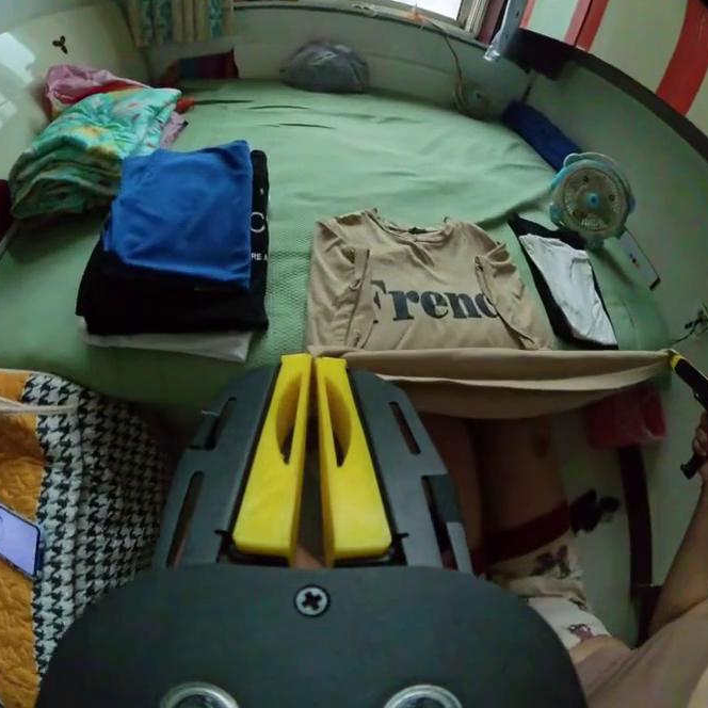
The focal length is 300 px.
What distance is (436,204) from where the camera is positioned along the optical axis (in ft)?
2.392

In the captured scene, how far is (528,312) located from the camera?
606 mm

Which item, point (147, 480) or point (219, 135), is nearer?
point (147, 480)

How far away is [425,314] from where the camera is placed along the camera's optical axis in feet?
1.790

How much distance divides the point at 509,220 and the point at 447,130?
0.683 m

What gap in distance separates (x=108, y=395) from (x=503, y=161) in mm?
1506

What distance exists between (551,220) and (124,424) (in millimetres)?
1337

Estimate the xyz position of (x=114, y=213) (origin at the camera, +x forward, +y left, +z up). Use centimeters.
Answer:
(30.8, 32.6, 20.4)

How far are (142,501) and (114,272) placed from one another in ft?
1.532

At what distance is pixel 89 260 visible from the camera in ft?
1.116

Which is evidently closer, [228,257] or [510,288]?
[228,257]

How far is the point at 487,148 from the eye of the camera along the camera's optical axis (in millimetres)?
1072

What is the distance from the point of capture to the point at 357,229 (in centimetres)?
59.9

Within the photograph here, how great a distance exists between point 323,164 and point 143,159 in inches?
18.48

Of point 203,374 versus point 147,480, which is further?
point 147,480

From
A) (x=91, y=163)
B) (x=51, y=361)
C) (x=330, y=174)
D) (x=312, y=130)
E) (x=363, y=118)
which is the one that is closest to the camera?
(x=51, y=361)

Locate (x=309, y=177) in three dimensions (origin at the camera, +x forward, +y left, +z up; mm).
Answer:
(675, 100, 442)

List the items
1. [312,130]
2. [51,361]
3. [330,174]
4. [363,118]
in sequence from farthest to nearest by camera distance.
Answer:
1. [363,118]
2. [312,130]
3. [330,174]
4. [51,361]

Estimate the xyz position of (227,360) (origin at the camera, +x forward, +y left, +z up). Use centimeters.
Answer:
(44.2, 19.7, -0.9)

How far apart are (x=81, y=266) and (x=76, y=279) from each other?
3.8 centimetres

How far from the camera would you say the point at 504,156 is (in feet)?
3.515

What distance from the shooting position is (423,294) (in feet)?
1.854

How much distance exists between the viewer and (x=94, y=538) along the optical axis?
0.304 metres
